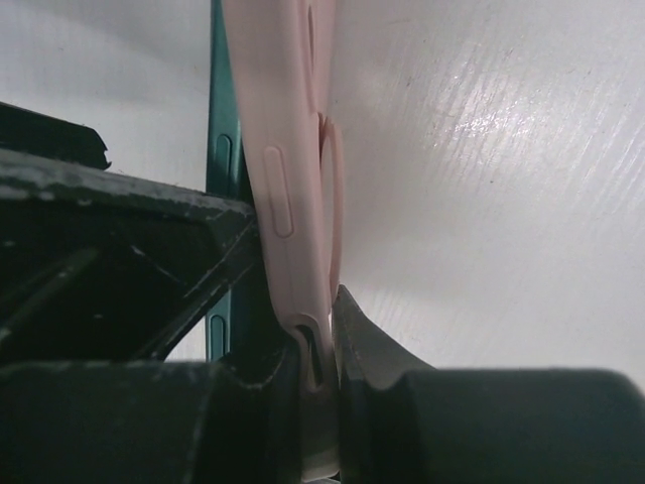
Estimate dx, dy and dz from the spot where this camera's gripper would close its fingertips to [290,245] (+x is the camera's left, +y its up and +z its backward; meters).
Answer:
(0.005, 0.018, 0.077)

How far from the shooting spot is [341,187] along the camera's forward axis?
14.5 cm

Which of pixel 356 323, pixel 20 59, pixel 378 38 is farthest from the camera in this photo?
pixel 20 59

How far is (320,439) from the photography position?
0.092 meters

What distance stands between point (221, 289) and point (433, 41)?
0.339ft

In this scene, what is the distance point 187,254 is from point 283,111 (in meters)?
0.028

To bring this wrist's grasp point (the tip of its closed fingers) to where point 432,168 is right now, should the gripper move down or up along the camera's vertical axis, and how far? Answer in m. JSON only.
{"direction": "up", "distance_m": 0.045}

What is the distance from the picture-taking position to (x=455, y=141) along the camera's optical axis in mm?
134

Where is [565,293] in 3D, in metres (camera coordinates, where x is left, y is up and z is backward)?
(-0.093, -0.018, -0.149)

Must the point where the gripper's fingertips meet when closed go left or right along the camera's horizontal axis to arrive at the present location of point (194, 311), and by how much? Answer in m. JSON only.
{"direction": "left", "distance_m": 0.021}

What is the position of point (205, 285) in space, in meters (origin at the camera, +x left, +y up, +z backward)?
(0.021, -0.007, -0.068)

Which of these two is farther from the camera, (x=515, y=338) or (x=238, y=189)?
(x=515, y=338)

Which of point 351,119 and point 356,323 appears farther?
point 351,119

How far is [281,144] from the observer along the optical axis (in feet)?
0.211

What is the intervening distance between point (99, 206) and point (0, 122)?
0.229 ft

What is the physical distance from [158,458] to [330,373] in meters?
0.060

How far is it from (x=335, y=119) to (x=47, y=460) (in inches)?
4.96

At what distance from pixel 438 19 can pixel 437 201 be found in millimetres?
58

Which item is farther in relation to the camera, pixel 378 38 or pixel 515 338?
pixel 515 338

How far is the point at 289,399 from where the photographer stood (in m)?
0.072

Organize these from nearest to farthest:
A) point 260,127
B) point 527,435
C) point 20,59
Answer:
point 527,435 < point 260,127 < point 20,59

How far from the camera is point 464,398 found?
33 millimetres

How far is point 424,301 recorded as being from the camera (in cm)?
16.1

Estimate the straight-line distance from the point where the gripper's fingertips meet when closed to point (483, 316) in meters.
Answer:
0.068

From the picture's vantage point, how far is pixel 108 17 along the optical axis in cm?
13.5

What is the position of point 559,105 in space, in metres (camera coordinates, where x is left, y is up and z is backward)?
(-0.075, 0.045, -0.124)

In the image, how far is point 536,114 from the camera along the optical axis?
12.6 cm
